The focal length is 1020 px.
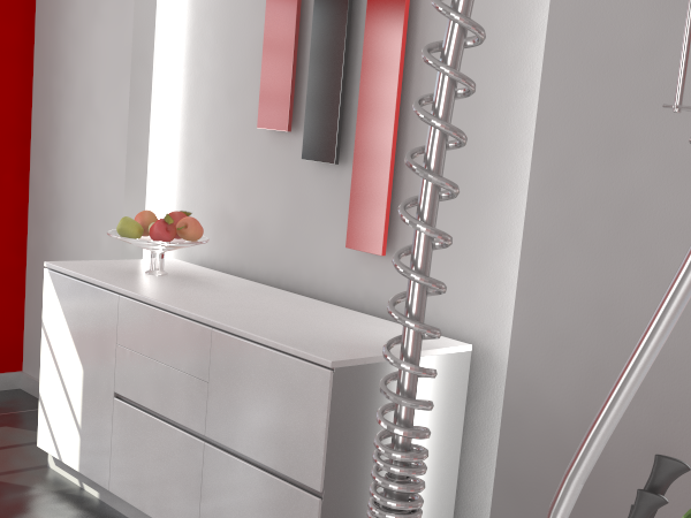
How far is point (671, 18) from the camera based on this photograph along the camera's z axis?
262 centimetres

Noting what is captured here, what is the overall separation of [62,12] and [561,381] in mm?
3339

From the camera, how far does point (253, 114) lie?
4333 mm

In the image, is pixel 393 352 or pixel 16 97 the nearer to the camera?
pixel 393 352

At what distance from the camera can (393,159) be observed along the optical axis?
364 centimetres

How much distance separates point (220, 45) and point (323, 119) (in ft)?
2.76

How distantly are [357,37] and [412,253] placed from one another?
11.0 feet

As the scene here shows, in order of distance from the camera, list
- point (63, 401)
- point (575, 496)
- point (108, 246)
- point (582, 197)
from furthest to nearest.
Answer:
point (108, 246) → point (63, 401) → point (582, 197) → point (575, 496)

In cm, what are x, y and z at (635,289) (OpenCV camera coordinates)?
(78, 8, 271)

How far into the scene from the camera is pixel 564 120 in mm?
2880

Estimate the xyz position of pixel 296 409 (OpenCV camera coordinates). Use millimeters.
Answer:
(-146, 450, 3066)

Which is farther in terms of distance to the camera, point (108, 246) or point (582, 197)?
point (108, 246)

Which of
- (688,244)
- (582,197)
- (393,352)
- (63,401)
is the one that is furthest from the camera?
(63,401)

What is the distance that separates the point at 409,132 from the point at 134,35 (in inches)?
63.3

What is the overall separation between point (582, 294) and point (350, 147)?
4.36ft

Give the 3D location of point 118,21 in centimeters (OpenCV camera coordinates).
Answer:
(-101, -106, 472)

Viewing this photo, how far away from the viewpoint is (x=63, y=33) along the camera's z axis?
5.11 meters

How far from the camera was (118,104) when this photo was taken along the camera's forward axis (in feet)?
15.6

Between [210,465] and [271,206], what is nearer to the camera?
[210,465]

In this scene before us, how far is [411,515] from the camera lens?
61 cm

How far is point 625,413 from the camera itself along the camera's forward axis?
8.98 feet

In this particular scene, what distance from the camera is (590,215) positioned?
2820 millimetres

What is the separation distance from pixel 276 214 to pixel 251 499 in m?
1.36
